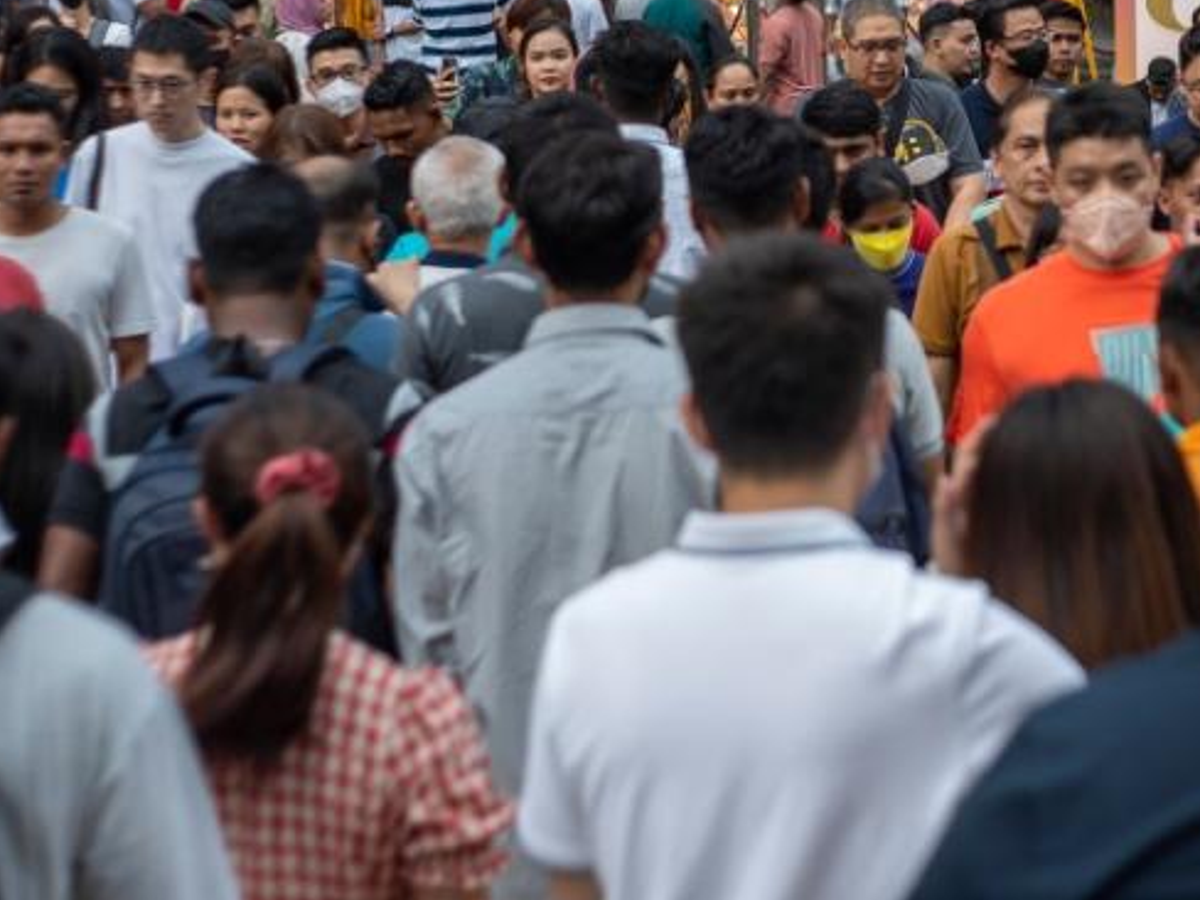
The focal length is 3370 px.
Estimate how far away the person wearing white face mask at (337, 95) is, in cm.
1100.8
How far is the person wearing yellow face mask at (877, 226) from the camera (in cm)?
812.5
